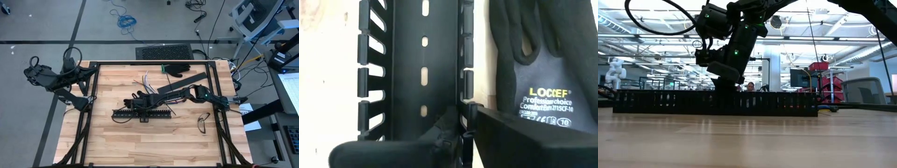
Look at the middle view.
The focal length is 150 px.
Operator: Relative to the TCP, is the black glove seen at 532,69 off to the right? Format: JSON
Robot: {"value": true}
